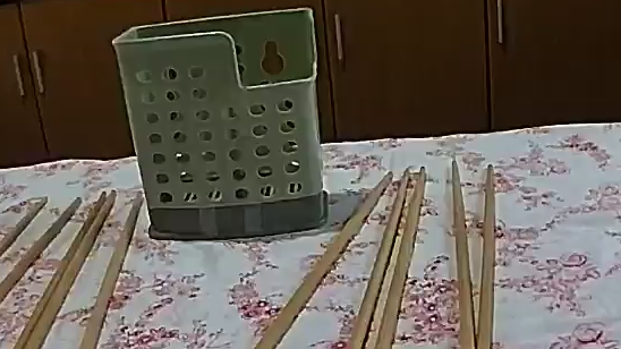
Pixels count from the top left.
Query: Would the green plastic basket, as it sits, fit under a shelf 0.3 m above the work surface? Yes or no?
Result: Yes
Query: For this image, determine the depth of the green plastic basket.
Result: 0.456 m
